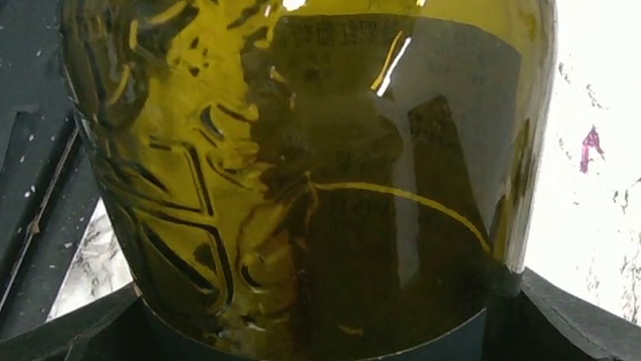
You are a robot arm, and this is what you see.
Query: How far are the tips of the gripper jaws from the bottle at column 307, row 54 in metres? Digits only.
Result: 0.10
